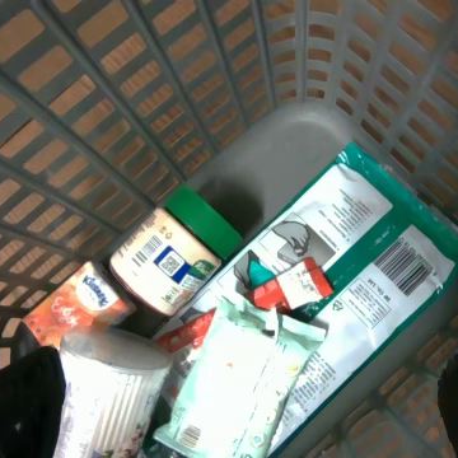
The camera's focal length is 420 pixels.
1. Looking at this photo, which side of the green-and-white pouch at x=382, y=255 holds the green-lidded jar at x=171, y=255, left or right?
left
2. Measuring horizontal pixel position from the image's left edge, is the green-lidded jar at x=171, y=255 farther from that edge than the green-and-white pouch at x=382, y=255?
no
